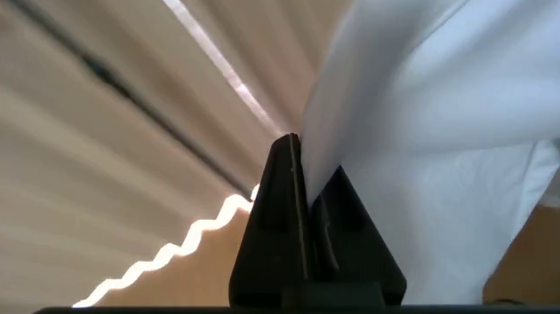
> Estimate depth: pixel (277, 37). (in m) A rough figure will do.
0.74
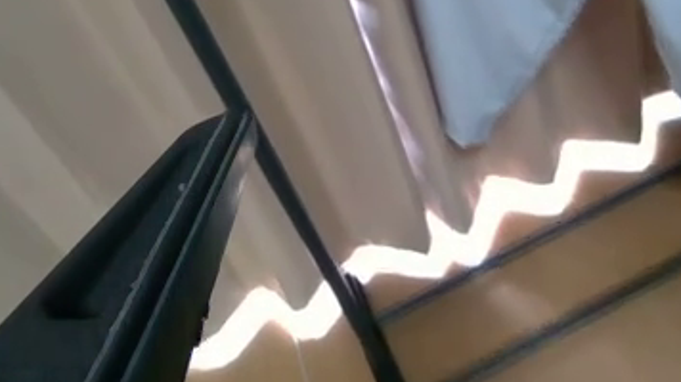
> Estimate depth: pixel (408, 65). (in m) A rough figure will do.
0.85
